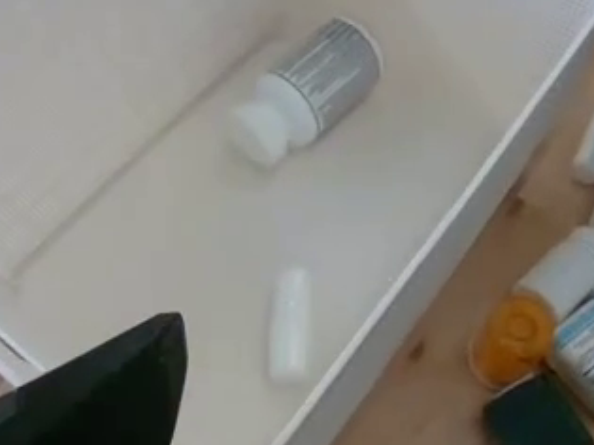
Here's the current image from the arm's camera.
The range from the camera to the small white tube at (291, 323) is 42.3 centimetres.
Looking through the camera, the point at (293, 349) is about 41.5 centimetres away.
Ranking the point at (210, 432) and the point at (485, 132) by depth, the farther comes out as the point at (485, 132).
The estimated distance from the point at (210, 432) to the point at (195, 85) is 28.4 centimetres.
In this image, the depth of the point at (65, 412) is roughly 7.0 centimetres.
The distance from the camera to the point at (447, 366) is 41.7 centimetres.
